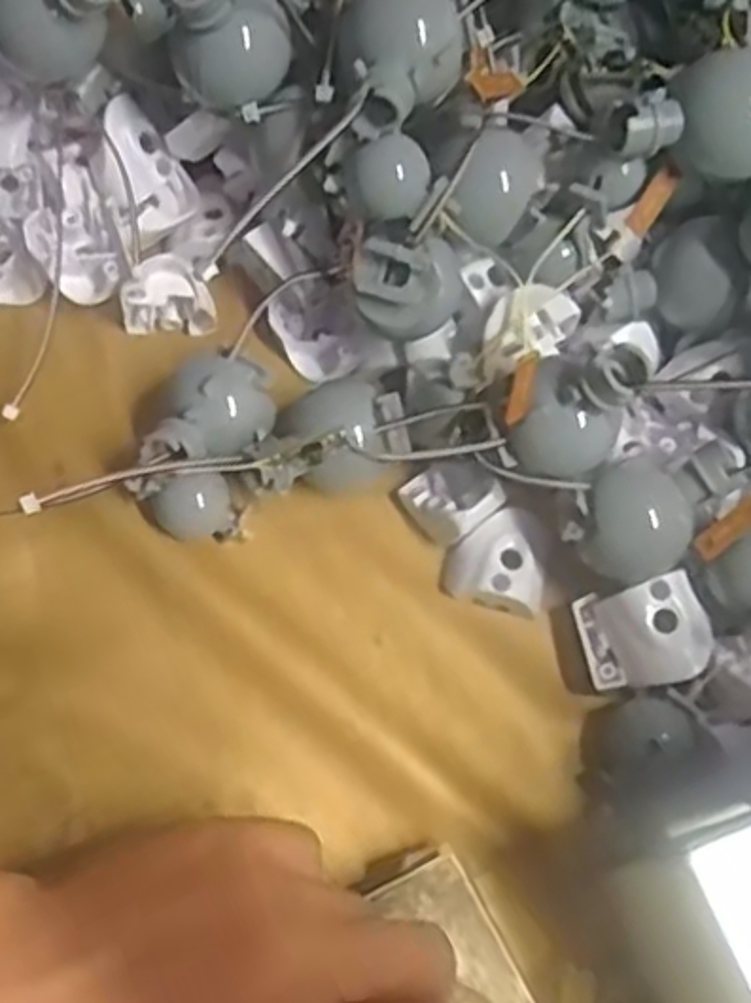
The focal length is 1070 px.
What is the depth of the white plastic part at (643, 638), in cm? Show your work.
Opposite edges: (583, 655), (710, 619)
Physical size ~ 4.1 cm
Size in pixels = sqrt((710 - 583)**2 + (655 - 619)**2) = 132 px
Distance from the camera = focal length * physical size / size in pixels = 1070 * 4.1 / 132 = 33.2 cm
